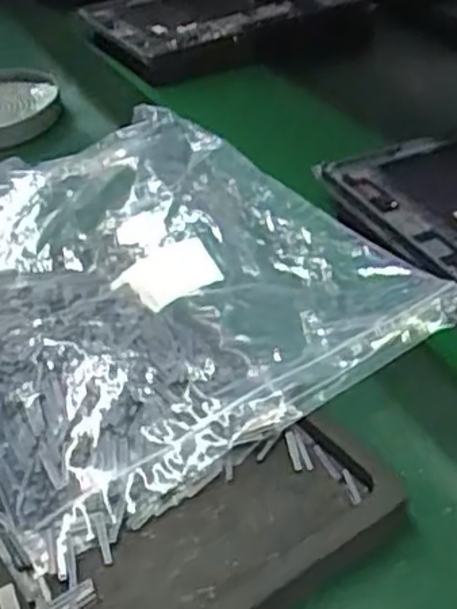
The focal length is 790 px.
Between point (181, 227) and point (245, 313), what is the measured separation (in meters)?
0.08

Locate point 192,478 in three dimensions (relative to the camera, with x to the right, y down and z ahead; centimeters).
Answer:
(-1.5, 7.2, 32.7)

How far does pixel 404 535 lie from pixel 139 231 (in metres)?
0.23

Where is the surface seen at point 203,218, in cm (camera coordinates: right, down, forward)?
(-1.4, -5.0, 45.2)

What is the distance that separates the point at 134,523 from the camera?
1.046 ft

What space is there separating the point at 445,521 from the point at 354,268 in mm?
142

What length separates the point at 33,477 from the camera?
33.0 centimetres

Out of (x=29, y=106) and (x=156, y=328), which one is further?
(x=29, y=106)

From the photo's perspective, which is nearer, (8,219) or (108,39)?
(8,219)

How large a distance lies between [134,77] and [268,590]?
521 millimetres

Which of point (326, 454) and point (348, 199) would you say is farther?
point (348, 199)

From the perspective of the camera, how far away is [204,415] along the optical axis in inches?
13.53

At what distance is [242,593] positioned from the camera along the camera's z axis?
0.941 ft

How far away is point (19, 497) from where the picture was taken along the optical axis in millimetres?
326

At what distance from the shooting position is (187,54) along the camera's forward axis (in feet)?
2.36

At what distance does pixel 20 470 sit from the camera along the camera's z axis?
333 millimetres

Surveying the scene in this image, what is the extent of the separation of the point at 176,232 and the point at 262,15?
406 mm

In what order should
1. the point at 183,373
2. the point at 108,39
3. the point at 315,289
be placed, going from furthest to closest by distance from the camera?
the point at 108,39 → the point at 315,289 → the point at 183,373

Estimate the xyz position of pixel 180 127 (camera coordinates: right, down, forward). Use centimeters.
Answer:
(-3.3, -12.2, 54.1)

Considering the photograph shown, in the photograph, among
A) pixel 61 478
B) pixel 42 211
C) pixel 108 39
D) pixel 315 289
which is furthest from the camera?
pixel 108 39

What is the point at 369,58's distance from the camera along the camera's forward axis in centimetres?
77.5

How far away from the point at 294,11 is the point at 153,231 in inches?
16.62

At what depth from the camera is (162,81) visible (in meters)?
0.71
